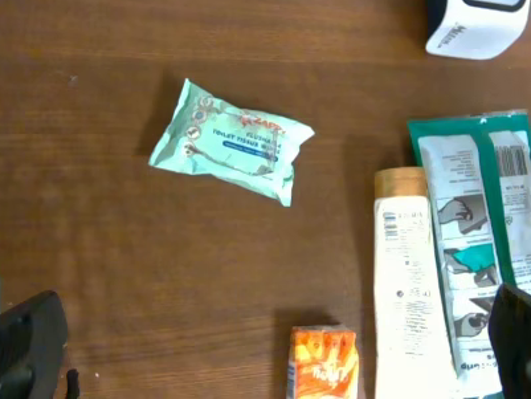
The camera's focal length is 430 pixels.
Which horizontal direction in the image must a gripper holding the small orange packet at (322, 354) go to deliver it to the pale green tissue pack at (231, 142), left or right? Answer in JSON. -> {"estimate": "left"}
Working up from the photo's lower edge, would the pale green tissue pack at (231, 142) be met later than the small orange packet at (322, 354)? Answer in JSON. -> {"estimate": "yes"}
